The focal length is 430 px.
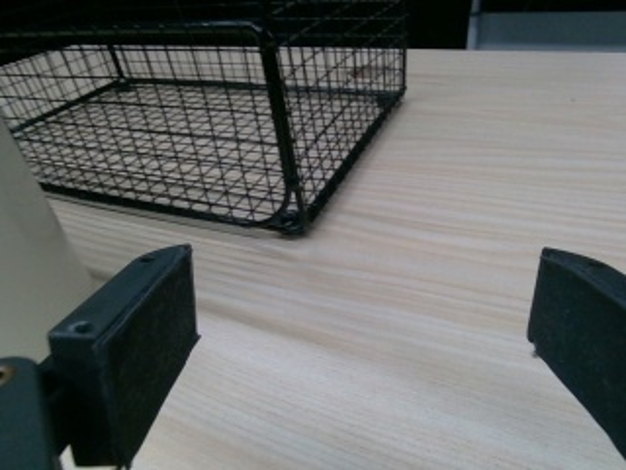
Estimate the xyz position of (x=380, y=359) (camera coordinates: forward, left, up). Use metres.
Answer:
(0.160, -0.026, -0.047)

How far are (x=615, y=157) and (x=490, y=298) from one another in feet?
0.50

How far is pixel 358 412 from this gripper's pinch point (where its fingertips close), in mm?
63

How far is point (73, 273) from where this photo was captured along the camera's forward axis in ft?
0.56

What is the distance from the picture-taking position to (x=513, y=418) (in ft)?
0.45

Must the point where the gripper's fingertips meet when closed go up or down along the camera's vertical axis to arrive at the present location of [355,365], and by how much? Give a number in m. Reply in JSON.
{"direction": "down", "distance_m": 0.042}

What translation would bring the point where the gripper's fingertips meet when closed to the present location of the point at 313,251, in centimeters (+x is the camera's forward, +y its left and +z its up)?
(10.2, 1.0, -0.2)

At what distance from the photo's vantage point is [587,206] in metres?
0.22

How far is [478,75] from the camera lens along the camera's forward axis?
0.39 meters

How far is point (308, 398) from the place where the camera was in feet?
0.49

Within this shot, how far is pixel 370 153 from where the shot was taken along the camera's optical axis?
0.29 m

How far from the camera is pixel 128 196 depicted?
278 mm

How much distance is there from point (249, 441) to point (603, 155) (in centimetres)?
25.8

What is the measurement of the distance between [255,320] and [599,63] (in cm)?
39.3

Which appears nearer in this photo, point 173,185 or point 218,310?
point 218,310

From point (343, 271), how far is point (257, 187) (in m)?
0.10

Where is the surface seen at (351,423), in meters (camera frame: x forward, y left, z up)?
(0.141, -0.013, -0.063)

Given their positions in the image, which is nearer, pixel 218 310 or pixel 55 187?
pixel 218 310

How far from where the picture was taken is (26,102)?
47.4 cm

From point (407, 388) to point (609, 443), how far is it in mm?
61

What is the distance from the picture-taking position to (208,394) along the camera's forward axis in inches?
6.16

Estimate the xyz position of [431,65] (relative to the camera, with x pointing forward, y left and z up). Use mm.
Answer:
(422, -119, 169)

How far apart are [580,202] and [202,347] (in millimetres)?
202

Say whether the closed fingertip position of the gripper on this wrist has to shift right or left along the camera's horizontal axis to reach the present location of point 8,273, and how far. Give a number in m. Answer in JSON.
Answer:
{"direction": "left", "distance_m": 0.113}
